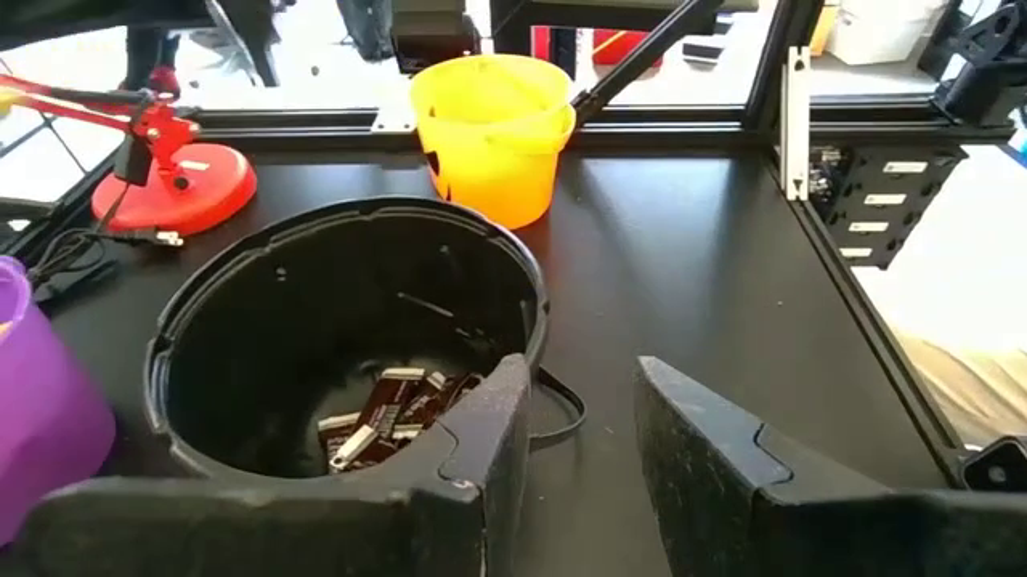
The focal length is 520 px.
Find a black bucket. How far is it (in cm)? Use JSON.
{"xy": [379, 282], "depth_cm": 32.8}
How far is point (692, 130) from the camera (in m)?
0.582
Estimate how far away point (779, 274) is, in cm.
44.3
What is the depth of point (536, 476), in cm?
32.2
